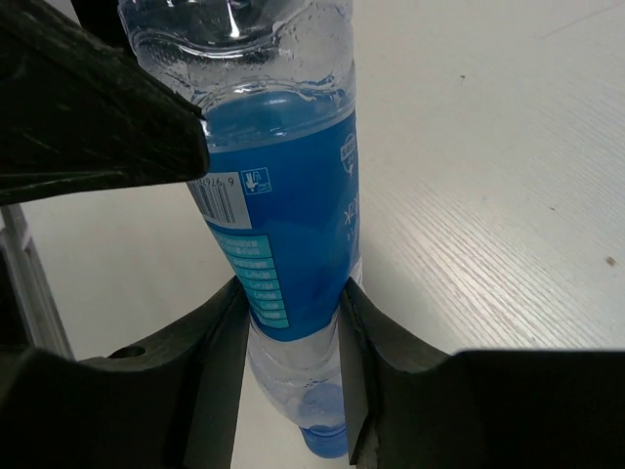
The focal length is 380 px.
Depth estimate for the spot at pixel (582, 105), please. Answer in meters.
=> From the lens, the spot at pixel (582, 105) is about 0.319 m away.
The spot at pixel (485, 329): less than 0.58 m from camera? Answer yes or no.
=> Yes
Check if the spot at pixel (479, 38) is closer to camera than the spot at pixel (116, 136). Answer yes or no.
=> No
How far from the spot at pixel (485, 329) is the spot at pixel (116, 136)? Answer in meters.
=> The spot at pixel (116, 136) and the spot at pixel (485, 329) sit about 0.303 m from each other.
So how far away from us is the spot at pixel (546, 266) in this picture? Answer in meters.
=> The distance between the lens and the spot at pixel (546, 266) is 0.299 m.
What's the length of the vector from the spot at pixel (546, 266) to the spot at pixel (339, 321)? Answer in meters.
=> distance from the spot at pixel (546, 266) to the spot at pixel (339, 321) is roughly 0.245 m
